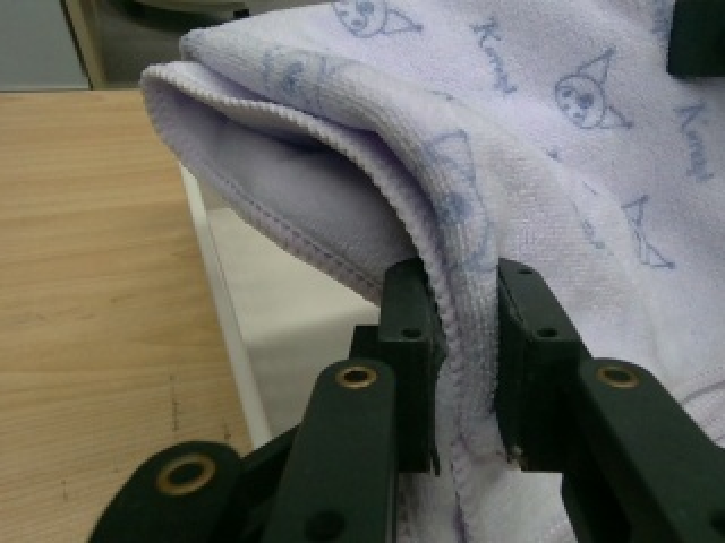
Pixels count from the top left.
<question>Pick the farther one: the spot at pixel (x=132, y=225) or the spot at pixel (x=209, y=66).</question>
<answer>spot at pixel (x=132, y=225)</answer>
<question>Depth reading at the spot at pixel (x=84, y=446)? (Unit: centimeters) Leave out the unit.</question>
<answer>22.1</answer>
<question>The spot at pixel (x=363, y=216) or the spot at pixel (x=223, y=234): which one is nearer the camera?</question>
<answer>spot at pixel (x=363, y=216)</answer>
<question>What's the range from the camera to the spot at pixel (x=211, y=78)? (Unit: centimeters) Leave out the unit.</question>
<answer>11.4</answer>
